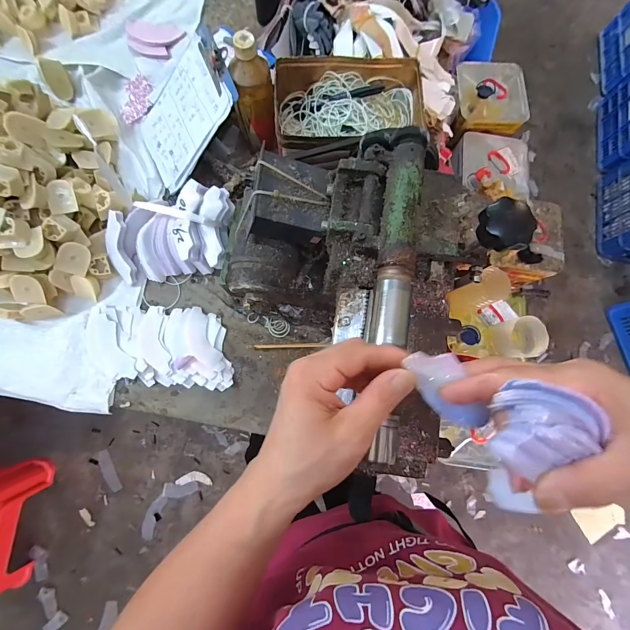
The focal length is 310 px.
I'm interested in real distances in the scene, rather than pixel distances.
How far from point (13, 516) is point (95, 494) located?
224mm

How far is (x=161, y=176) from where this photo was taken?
1.861ft

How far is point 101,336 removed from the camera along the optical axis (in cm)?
50.4

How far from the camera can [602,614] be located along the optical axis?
1111 millimetres

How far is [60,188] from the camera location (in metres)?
0.48

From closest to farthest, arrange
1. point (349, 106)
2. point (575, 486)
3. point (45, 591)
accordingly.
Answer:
point (575, 486) < point (349, 106) < point (45, 591)

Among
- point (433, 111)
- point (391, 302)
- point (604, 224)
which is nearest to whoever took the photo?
point (391, 302)

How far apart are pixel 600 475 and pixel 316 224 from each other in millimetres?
310

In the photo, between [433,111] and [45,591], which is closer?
[433,111]

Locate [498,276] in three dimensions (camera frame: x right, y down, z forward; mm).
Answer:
(456, -96, 762)

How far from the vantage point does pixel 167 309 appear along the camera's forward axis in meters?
0.53

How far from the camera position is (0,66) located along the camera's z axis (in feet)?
1.94

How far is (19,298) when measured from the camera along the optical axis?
0.49 metres

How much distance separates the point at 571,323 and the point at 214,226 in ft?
5.13

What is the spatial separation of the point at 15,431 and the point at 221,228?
130.5 centimetres

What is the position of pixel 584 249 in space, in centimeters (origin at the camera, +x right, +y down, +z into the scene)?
(120.6, -29.2, 136.8)

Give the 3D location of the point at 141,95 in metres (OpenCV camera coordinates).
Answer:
(-0.336, -0.425, 0.591)

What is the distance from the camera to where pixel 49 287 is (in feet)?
1.65

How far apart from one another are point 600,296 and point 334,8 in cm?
151.9

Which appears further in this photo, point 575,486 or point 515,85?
point 515,85

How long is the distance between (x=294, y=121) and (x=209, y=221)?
0.22m

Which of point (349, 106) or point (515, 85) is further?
point (515, 85)

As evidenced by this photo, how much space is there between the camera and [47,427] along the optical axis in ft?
3.81
